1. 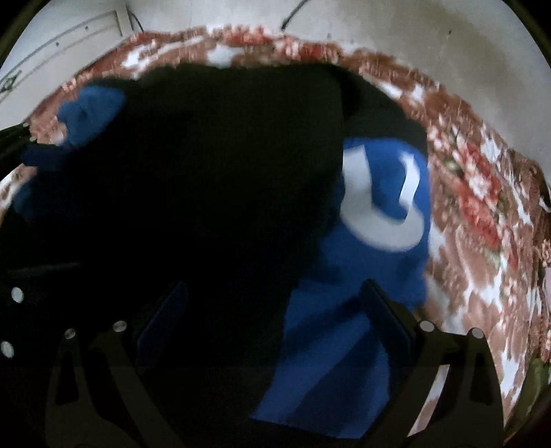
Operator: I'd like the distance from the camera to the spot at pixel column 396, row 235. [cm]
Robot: ~14.0cm.
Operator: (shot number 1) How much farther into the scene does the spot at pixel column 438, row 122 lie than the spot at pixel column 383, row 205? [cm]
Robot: ~18.3cm.
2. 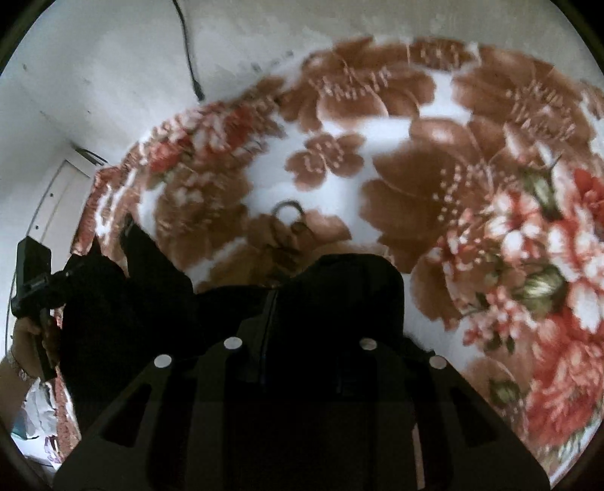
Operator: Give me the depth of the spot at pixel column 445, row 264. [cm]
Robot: ~16.4cm.
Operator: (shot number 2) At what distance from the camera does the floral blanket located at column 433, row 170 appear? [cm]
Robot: ~17.7cm.
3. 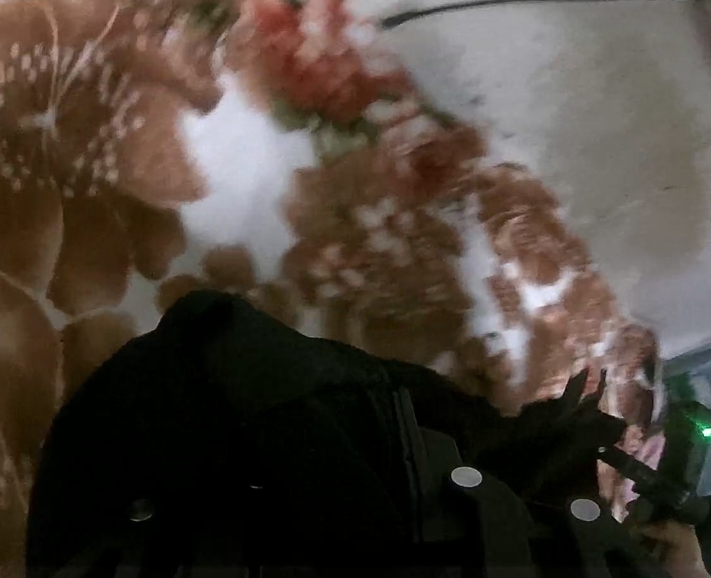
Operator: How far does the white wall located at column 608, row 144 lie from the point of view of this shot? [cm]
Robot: ~41.9cm.
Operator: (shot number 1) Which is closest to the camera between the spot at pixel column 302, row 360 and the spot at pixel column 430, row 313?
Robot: The spot at pixel column 302, row 360.
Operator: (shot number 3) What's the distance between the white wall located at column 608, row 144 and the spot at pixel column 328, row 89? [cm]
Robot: ~39.3cm.
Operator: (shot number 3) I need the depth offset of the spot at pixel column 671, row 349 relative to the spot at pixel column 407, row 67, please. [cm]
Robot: ~63.4cm.
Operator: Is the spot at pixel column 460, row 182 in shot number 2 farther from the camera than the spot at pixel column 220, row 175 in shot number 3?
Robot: No.
